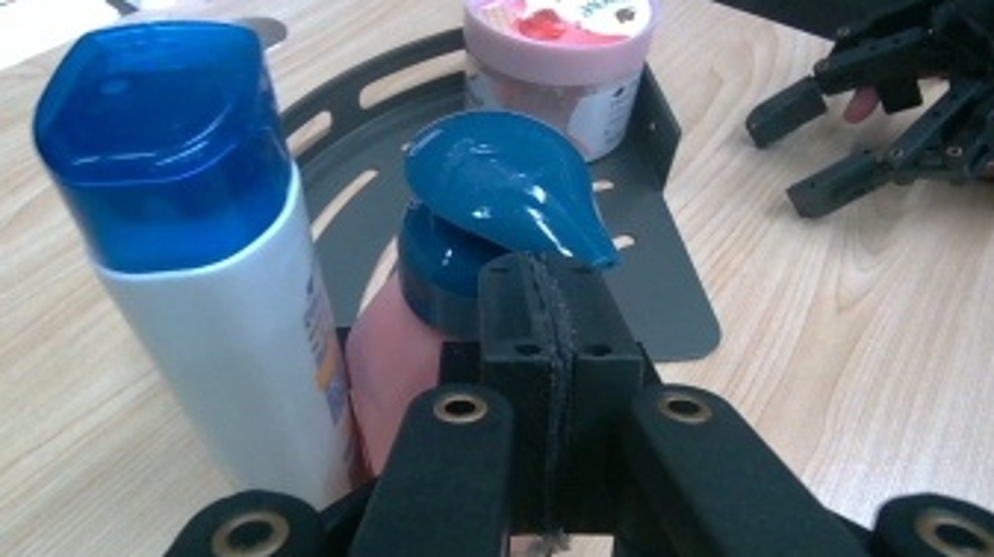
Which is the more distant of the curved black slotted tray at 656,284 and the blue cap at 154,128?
curved black slotted tray
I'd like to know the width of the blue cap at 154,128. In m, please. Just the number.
0.033
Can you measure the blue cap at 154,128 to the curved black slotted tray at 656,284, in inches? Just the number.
9.4
